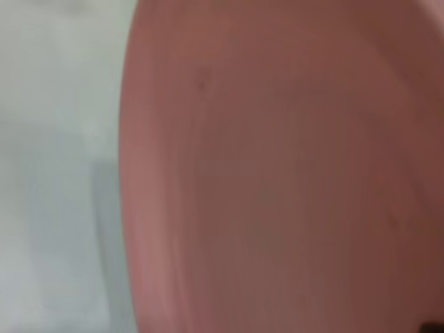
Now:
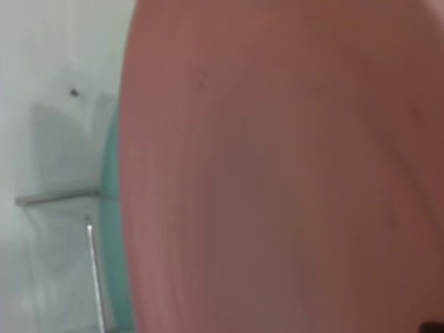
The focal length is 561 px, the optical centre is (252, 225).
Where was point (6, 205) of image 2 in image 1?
[115, 200]
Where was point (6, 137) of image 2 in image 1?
[100, 142]
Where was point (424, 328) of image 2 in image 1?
on the gripper
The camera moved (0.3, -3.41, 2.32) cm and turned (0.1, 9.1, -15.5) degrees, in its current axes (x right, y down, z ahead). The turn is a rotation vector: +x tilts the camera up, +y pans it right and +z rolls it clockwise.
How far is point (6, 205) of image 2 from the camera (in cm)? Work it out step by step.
Same point in image 1: (115, 200)
Lens distortion: small
With the camera's turn undone = (115, 200) rotated by (-0.1, -9.1, 15.5) degrees = (30, 150)
Shift in y = 150 − 205 = -55 px
Pixels from centre = 150 − 225 = -75 px
Depth = (focal length × move down − pixels from centre × move ahead) ÷ shift = (561 × (-3.41) − (-75) × 2.32) ÷ (-55) = (-1913.01 − (-174)) ÷ (-55) = -1739.01 ÷ (-55) = 31.6 cm
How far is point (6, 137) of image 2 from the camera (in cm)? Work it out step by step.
Same point in image 1: (100, 142)
Lens distortion: small
With the camera's turn undone = (100, 142) rotated by (-0.1, -9.1, 15.5) degrees = (30, 86)
Shift in y = 86 − 137 = -51 px
Pixels from centre = 86 − 225 = -139 px
Depth = (focal length × move down − pixels from centre × move ahead) ÷ shift = (561 × (-3.41) − (-139) × 2.32) ÷ (-51) = (-1913.01 − (-322.48)) ÷ (-51) = -1590.53 ÷ (-51) = 31.2 cm
